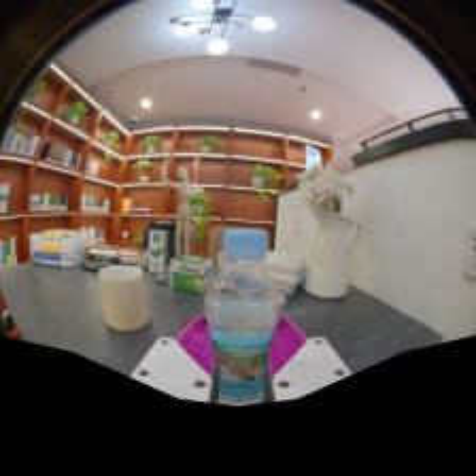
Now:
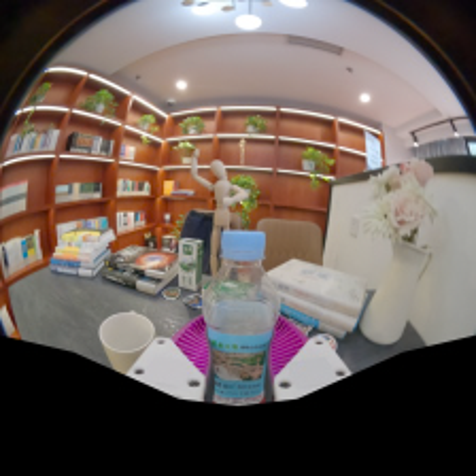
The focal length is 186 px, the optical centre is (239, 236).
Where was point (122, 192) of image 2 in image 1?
[85, 207]
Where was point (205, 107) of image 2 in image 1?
[164, 126]
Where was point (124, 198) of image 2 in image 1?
[86, 214]
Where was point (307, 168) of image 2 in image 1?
[256, 184]
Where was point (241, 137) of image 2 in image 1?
[195, 156]
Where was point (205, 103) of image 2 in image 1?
[164, 122]
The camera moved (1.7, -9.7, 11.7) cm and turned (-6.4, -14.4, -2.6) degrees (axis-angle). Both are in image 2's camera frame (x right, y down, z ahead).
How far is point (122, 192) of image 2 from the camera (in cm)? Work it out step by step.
In image 1: (85, 207)
Lens distortion: too large to triangulate
Depth ≈ 187.5 cm
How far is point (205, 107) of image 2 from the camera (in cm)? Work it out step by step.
In image 1: (164, 126)
Lens distortion: too large to triangulate
Depth ≈ 206.5 cm
